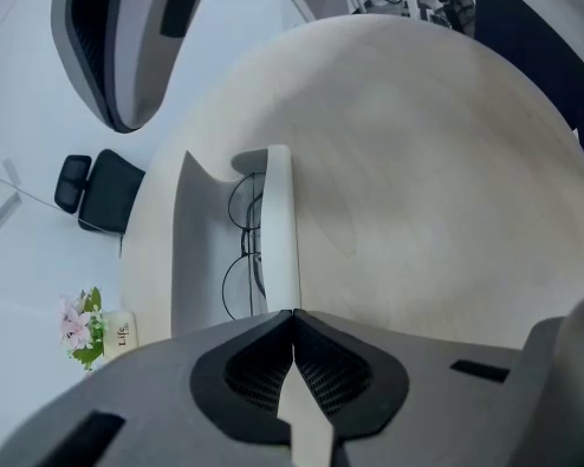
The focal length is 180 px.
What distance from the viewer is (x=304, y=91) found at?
0.549 ft

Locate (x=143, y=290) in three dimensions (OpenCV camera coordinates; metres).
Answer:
(-0.306, 0.123, 0.299)

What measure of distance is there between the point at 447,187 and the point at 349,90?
125mm

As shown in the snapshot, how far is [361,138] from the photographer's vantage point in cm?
12.1

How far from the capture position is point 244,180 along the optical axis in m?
0.17

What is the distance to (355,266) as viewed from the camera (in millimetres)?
106

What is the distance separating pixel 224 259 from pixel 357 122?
0.545ft

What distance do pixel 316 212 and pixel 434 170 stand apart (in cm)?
8.3

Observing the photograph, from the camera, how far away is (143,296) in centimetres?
29.4

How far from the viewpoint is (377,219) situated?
0.344 ft

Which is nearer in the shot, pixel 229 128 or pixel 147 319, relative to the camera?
pixel 229 128

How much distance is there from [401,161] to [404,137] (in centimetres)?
2.0

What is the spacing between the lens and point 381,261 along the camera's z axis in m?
0.10

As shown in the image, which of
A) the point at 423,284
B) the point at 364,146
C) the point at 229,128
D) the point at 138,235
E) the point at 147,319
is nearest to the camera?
the point at 423,284

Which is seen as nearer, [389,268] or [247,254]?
[389,268]

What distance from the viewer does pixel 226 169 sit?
20.9 cm

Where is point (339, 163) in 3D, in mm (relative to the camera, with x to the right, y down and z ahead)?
(36, -52, 126)

